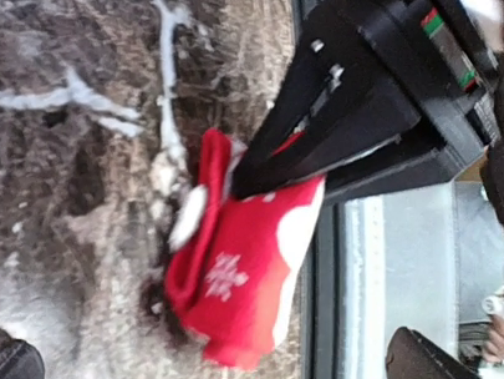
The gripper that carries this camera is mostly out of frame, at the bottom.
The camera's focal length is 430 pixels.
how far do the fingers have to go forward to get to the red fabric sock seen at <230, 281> 0.040 metres
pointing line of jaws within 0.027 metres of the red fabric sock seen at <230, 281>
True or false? true
